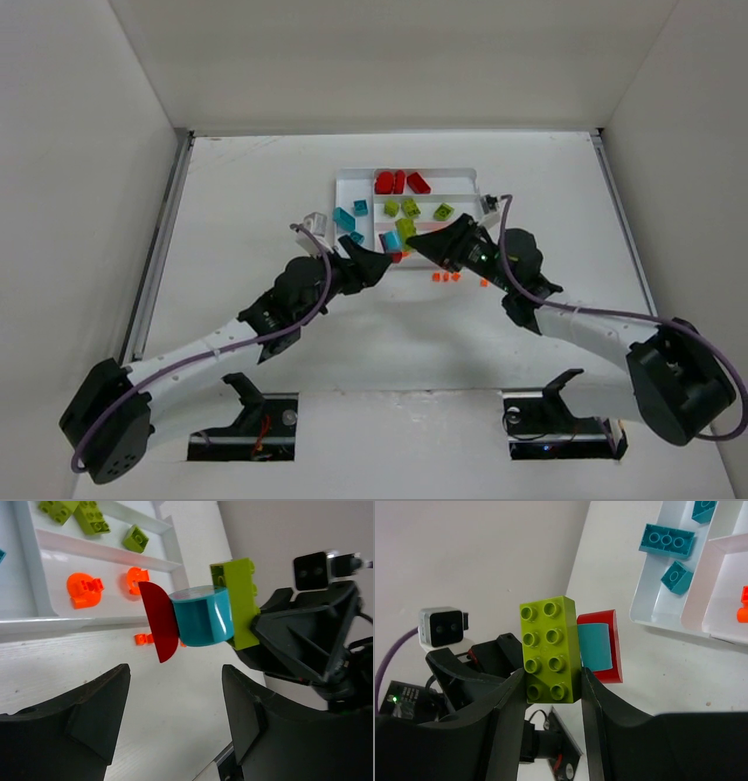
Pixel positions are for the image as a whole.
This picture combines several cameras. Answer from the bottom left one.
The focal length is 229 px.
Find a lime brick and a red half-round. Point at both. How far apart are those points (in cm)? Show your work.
Lime brick: pixel (236, 600), depth ≈ 16.2 cm
Red half-round: pixel (158, 620), depth ≈ 16.9 cm
Offset in the image plane ≈ 5.8 cm
Depth offset = 16.9 - 16.2 = 0.7 cm
Total distance = √(offset in the image plane² + depth offset²) = √(5.8² + 0.7²) = 5.8 cm
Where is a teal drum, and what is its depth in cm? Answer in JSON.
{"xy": [201, 615], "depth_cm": 14.7}
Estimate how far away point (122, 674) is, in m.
0.132
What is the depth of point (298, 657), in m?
0.191
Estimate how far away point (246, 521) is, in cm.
74.3
